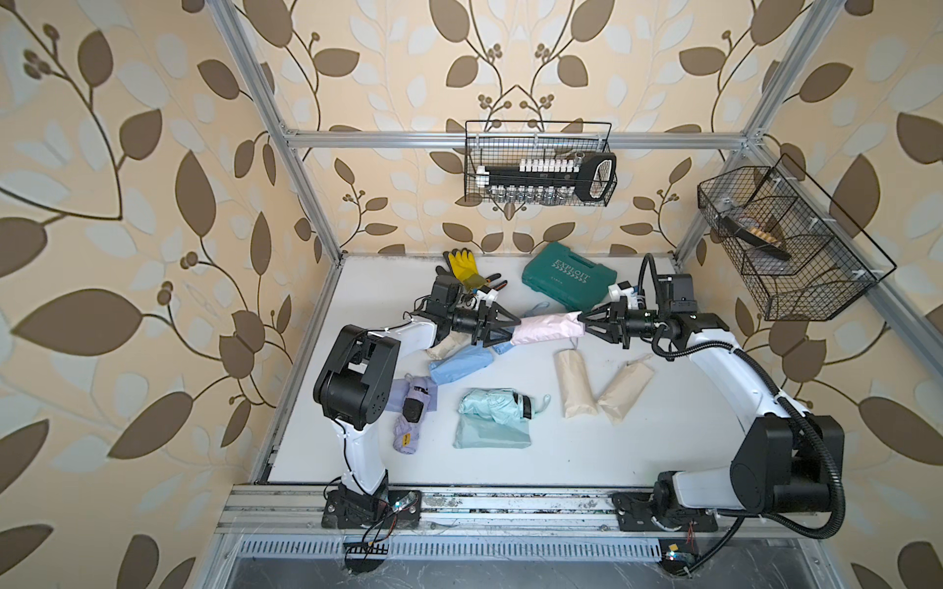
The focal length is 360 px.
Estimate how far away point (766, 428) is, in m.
0.42
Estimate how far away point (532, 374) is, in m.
0.95
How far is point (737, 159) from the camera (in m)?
0.95
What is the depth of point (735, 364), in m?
0.52
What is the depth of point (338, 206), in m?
1.11
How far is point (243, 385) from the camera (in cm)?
81.3
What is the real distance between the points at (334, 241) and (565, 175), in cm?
79.0
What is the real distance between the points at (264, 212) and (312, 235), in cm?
24.7
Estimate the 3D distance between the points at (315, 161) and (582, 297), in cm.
84.6
